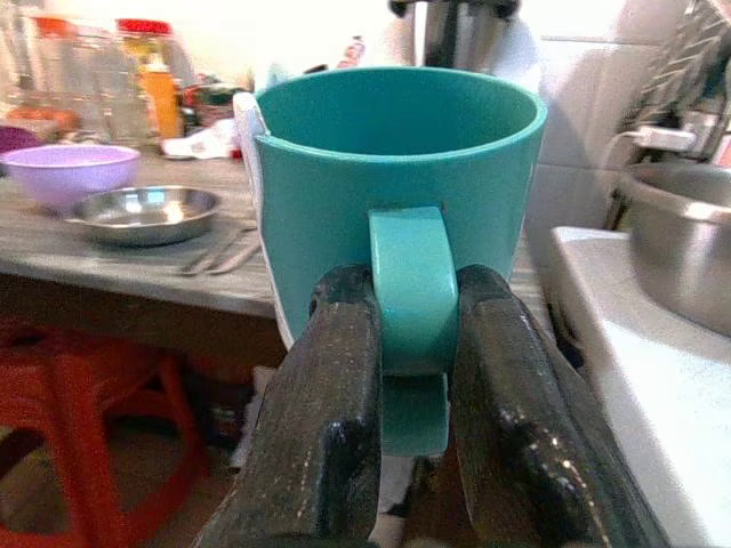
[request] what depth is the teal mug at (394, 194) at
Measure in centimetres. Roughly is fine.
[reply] 9 centimetres.
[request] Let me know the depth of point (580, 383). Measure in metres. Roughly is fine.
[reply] Depth: 0.06 metres.
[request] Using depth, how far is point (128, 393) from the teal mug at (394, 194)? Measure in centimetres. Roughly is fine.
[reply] Just about 88 centimetres.
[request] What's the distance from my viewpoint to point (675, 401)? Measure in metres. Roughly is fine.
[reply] It's 0.28 metres away.
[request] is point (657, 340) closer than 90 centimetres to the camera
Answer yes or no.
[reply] yes
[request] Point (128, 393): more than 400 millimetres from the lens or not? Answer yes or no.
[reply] yes
